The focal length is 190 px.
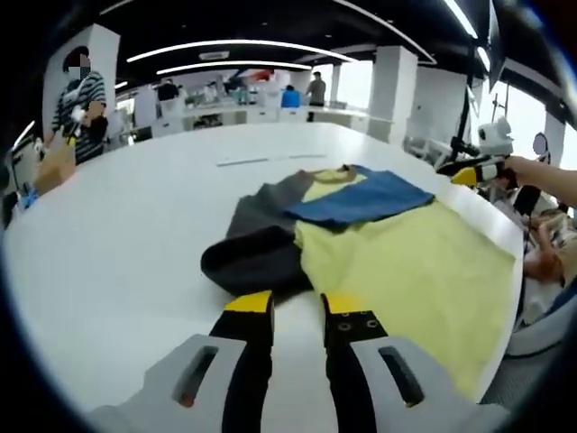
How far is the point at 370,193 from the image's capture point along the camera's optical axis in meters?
0.329

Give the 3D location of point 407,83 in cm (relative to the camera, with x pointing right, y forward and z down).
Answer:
(237.5, 287.2, -276.4)

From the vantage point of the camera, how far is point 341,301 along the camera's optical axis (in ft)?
0.320

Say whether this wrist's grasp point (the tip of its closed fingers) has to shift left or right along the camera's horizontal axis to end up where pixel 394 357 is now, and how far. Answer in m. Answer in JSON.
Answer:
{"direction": "right", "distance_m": 0.039}

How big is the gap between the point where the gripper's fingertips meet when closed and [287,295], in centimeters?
4.7

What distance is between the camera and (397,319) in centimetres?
13.8

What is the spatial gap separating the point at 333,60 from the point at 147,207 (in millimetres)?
6319

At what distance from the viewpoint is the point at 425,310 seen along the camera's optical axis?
142mm

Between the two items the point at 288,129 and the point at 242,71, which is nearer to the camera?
the point at 288,129

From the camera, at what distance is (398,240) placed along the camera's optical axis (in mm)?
234

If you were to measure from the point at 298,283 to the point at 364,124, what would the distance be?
3.206 meters

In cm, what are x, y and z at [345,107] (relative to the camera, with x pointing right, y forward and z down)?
(116.0, 395.0, -248.9)

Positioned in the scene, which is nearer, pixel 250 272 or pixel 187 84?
pixel 250 272

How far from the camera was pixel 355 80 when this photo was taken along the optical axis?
4.169 m

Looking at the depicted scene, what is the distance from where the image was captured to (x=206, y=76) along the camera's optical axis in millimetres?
4189

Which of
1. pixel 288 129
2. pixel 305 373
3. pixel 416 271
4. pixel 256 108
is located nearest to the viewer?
pixel 305 373

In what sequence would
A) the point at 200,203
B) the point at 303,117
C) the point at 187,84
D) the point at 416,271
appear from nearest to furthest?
the point at 416,271, the point at 200,203, the point at 303,117, the point at 187,84

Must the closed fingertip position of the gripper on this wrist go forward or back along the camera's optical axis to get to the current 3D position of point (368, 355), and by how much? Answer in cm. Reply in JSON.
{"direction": "back", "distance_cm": 7.2}

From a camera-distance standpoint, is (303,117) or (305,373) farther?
(303,117)

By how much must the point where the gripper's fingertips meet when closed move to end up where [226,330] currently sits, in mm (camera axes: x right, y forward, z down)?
(-29, -54, 2)

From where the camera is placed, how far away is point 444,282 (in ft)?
0.553

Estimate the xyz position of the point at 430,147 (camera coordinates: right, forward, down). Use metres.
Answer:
(1.668, 1.861, -0.816)

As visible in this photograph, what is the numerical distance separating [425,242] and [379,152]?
0.463 meters

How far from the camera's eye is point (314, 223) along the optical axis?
23.6cm

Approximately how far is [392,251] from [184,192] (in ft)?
1.131

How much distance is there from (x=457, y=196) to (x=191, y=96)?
19.803 feet

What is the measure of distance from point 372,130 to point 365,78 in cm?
186.6
